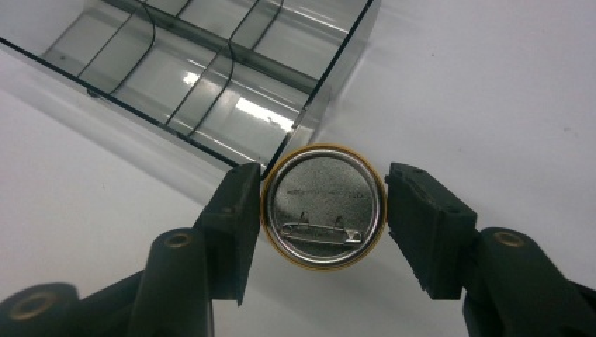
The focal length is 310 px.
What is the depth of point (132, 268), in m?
0.153
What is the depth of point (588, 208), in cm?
15.4
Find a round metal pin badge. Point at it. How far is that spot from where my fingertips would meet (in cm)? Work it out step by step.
Where the fingertips would meet: pixel (321, 185), depth: about 11.2 cm
Round metal pin badge: pixel (324, 198), depth: about 9.6 cm
Ahead = object depth - fingertip depth = 9.6 - 11.2 = -1.6 cm
Right of the fingertips: about 0.0 cm
Down from the fingertips: about 0.3 cm
Distance = sqrt(ahead^2 + right^2 + down^2) = sqrt((-1.6)^2 + 0.0^2 + 0.3^2) = 1.6 cm
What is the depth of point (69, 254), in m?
0.156
